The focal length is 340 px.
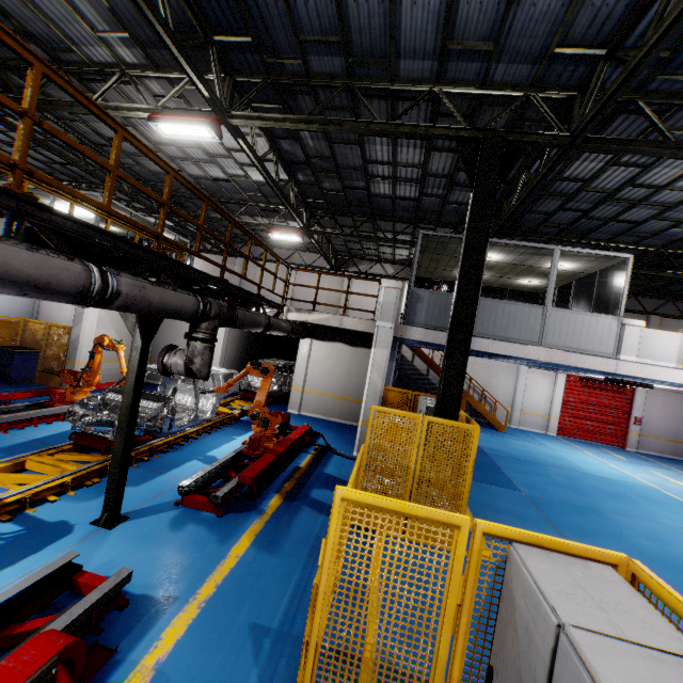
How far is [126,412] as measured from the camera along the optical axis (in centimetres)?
516

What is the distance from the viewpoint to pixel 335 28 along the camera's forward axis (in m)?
6.48

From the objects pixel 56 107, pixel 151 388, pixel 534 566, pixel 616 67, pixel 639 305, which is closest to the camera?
pixel 534 566

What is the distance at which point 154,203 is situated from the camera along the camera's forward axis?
16391 millimetres

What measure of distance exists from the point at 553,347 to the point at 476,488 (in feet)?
15.2

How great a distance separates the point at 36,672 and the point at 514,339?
10885 millimetres

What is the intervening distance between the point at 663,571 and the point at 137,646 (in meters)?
9.03

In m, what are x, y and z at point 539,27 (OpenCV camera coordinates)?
(3.37, -5.35, 5.81)

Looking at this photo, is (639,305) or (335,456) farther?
(639,305)

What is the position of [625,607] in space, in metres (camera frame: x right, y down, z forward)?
(1.49, 1.39, 1.78)

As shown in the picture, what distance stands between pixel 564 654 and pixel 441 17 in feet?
27.3

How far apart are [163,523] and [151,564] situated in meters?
0.97

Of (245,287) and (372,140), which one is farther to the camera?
(245,287)

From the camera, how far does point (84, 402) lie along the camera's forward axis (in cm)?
766

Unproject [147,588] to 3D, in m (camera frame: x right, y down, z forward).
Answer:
(-2.33, 2.98, 4.11)

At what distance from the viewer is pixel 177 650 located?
342 centimetres

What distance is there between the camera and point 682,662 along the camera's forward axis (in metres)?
1.48

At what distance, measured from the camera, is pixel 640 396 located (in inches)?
784

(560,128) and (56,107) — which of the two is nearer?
(560,128)

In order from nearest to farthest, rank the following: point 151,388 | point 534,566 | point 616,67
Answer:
point 534,566, point 616,67, point 151,388

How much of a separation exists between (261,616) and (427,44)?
31.4 ft

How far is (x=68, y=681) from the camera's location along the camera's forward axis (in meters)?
2.79

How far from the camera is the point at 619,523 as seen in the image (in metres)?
8.68
